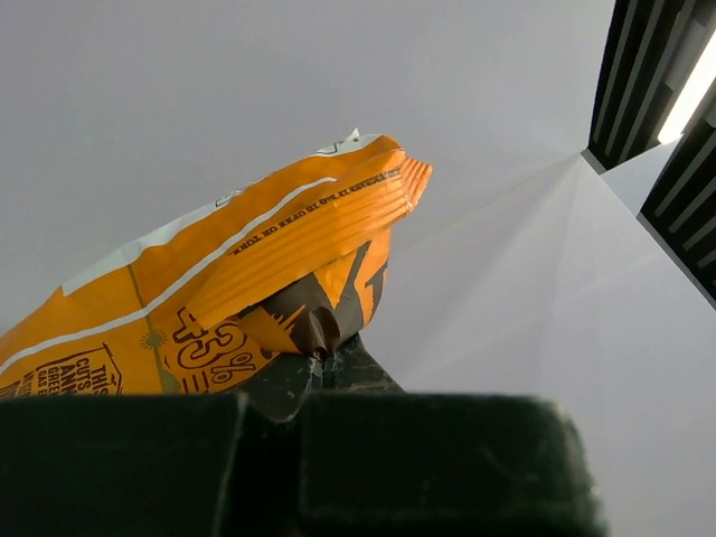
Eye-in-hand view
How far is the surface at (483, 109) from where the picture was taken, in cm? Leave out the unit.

62.8

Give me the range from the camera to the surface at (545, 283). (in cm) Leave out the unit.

79.2

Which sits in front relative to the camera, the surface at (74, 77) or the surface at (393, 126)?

surface at (74, 77)

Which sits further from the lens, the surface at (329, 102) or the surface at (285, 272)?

surface at (329, 102)

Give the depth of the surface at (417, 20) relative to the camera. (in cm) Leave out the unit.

46.1

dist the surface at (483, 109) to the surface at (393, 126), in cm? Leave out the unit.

14.6

